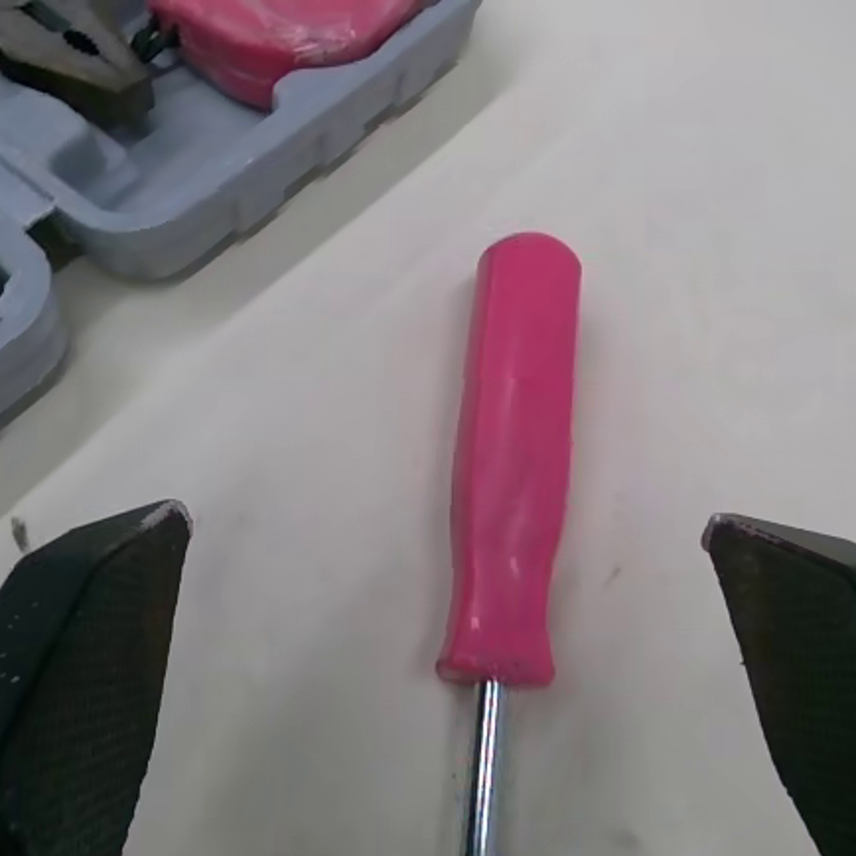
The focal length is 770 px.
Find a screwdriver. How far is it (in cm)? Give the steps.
Pixel: (513, 452)
Edges: (454, 586), (547, 593)
Size in pixels = √((547 - 454)² + (593 - 586)²) = 93 px
Physical size ≈ 1.6 cm
Depth = focal length × physical size / size in pixels = 770 × 1.6 / 93 = 13.2 cm
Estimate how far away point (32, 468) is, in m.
0.144
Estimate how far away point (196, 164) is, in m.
0.169
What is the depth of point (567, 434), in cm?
14.0
